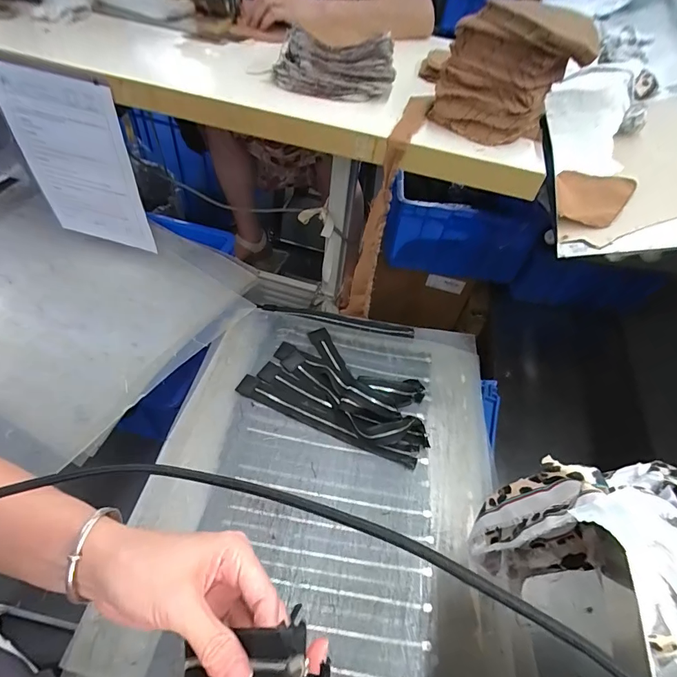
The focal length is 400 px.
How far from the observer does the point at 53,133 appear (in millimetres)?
676

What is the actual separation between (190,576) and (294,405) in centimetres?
40.0

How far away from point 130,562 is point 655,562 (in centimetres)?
31.2

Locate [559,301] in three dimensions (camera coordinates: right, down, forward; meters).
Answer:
(0.590, -0.098, 1.074)

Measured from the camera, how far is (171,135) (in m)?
1.25

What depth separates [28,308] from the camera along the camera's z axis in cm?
73.5

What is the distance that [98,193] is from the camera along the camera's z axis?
2.428ft

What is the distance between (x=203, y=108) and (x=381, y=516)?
60.7 cm

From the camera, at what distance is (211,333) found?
71.8cm

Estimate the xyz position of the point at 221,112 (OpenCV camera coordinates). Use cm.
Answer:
(-16.1, -31.2, 55.5)

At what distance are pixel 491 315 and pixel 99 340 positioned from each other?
3.066 ft

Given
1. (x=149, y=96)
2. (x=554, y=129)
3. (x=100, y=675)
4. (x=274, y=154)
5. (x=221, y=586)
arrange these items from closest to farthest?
1. (x=221, y=586)
2. (x=100, y=675)
3. (x=149, y=96)
4. (x=554, y=129)
5. (x=274, y=154)

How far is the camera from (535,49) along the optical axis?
48.5cm

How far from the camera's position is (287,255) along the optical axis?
4.507 ft

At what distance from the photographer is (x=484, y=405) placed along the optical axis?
68.2 cm

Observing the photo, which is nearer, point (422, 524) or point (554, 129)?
point (422, 524)

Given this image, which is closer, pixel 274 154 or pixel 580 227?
pixel 580 227

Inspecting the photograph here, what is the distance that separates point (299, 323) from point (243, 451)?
26.0 centimetres

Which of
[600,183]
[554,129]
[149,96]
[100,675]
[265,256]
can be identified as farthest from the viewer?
[265,256]

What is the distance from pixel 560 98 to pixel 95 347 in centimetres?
94.1

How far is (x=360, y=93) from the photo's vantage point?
606 mm

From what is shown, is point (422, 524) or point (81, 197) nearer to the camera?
point (422, 524)

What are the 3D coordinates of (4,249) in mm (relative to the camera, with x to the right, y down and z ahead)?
(-709, -190, 855)
